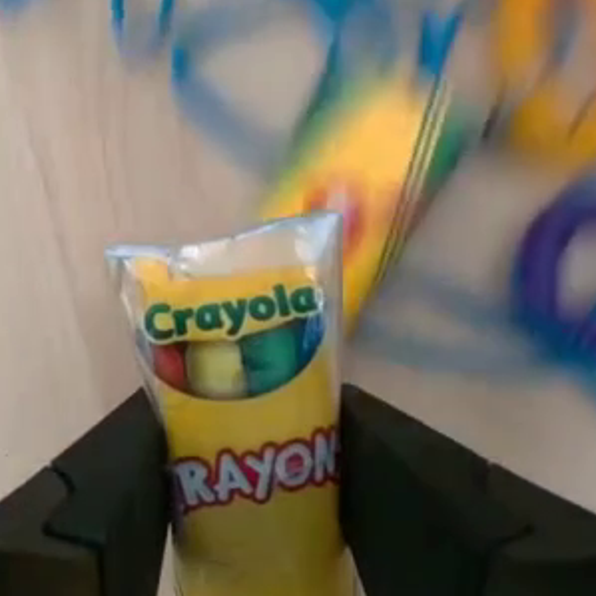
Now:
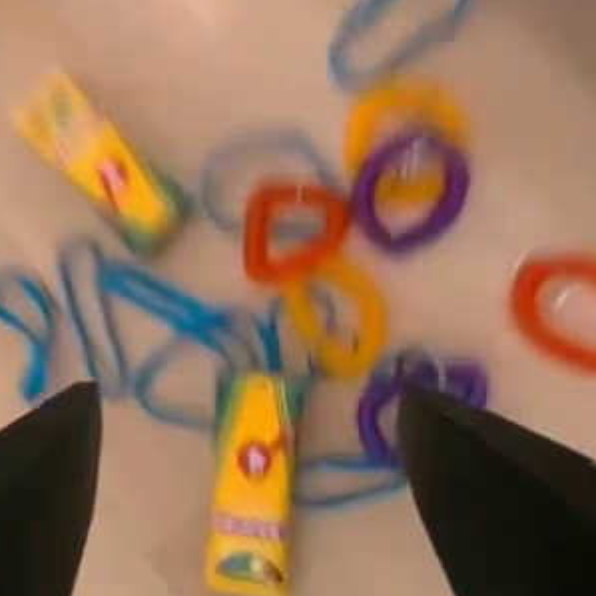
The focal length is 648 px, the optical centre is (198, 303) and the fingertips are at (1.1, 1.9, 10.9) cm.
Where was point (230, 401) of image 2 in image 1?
[329, 121]
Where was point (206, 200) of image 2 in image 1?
out of view
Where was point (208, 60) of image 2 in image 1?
out of view
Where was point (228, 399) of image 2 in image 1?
[326, 117]
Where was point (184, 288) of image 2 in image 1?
out of view
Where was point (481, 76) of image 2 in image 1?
out of view
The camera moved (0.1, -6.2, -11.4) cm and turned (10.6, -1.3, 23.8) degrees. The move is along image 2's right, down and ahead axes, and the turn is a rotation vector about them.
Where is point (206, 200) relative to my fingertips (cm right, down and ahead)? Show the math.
Match in image 1: out of view, so can't triangulate
Estimated depth ≈ 30.9 cm
Right of the camera = (x − centre x) × depth ÷ focal length = (206 − 198) × 30.9 ÷ 648 = 0.4 cm
Down from the camera = (y − centre y) × depth ÷ focal length = (200 − 303) × 30.9 ÷ 648 = -4.9 cm
From the fingertips = (right, down, depth) − fingertips = (0.4, -4.9, 30.9) − (1.1, 1.9, 10.9) = (-0.7, -6.8, 20.0) cm
If I closed now, would that point be between the fingertips? no
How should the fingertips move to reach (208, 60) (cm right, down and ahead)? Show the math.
Match in image 1: out of view, so can't triangulate
Estimated depth ≈ 31.6 cm
Right of the camera = (x − centre x) × depth ÷ focal length = (208 − 198) × 31.6 ÷ 648 = 0.5 cm
Down from the camera = (y − centre y) × depth ÷ focal length = (60 − 303) × 31.6 ÷ 648 = -11.8 cm
From the fingertips = (right, down, depth) − fingertips = (0.5, -11.8, 31.6) − (1.1, 1.9, 10.9) = (-0.6, -13.7, 20.7) cm
If I closed now, would that point be between the fingertips? no
